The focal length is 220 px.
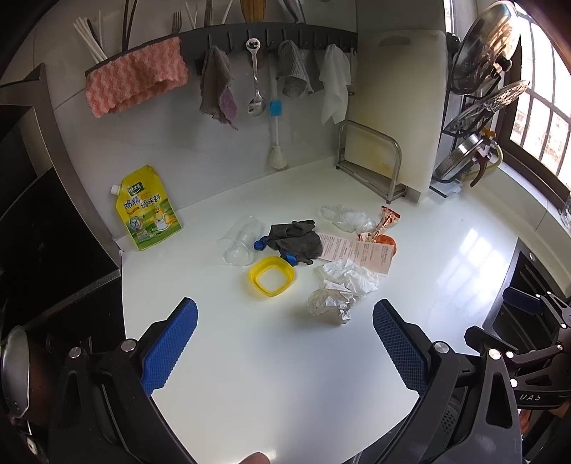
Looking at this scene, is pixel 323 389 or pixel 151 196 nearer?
pixel 323 389

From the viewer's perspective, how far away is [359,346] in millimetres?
289

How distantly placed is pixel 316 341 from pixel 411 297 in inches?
7.45

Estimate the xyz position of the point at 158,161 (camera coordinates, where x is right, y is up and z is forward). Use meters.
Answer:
(-0.275, 0.167, 0.398)

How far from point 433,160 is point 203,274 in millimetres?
535

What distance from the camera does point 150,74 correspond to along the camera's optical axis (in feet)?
0.67

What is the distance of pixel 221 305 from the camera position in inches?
13.90

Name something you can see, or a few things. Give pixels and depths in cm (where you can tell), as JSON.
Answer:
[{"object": "yellow ring lid", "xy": [272, 276]}, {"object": "white tissue", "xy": [352, 276], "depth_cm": 34.6}, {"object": "crumpled paper ball", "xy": [329, 304], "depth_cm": 29.2}, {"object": "grey rag", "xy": [294, 241], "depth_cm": 39.1}, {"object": "clear cup", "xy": [239, 241]}, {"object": "printed slip", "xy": [357, 251], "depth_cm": 39.7}]

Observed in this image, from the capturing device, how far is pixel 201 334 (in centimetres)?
31.5

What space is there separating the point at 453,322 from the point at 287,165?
544 mm

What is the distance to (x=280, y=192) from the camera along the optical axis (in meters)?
0.57

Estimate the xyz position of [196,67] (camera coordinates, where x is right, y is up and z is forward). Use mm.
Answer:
(-169, 324, 296)

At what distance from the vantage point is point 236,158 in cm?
49.5

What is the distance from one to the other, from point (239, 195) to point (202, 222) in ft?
0.39

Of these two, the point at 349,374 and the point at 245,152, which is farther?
the point at 245,152

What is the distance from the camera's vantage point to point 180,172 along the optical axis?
44.1cm

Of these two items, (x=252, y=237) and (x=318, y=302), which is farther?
(x=252, y=237)

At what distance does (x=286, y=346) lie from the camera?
0.30 m
